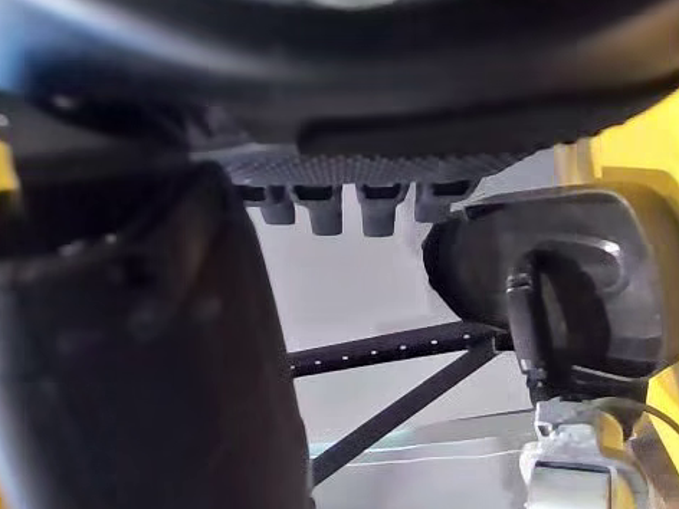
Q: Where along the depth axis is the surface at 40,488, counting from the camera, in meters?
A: 0.050 m
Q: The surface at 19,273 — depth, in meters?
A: 0.046 m
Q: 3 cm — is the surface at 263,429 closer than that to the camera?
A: No
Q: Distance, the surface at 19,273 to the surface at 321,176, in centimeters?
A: 5.6 cm
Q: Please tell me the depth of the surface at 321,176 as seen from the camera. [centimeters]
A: 8.9 cm
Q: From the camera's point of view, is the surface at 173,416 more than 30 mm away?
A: Yes
